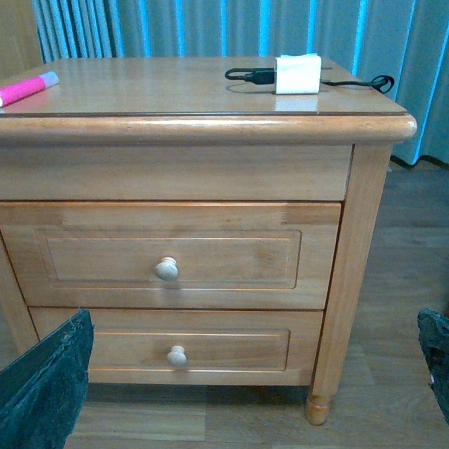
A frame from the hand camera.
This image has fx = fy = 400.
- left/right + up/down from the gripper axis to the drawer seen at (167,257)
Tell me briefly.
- You'd move 64 millimetres to the left and 180 millimetres down.
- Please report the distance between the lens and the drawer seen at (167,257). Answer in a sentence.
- Measured from the camera, the drawer seen at (167,257) is 447 millimetres away.
